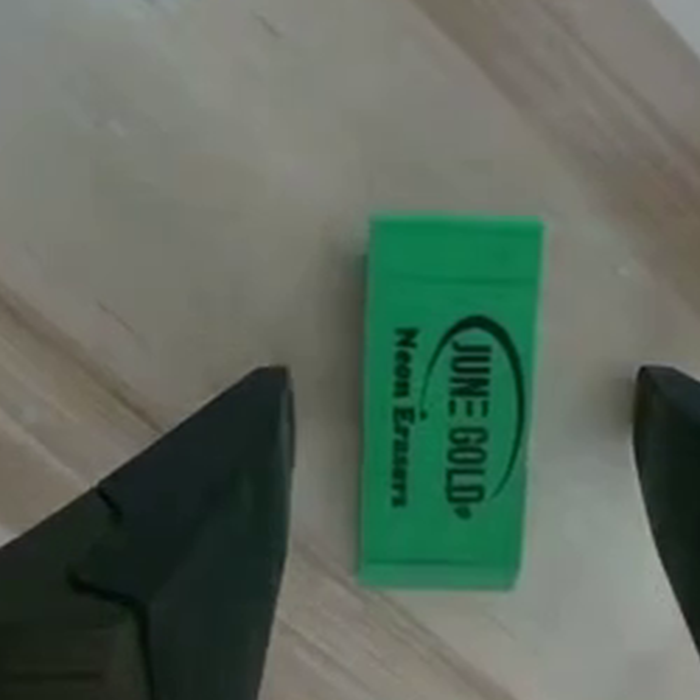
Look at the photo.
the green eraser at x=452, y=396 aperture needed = 1.9 centimeters
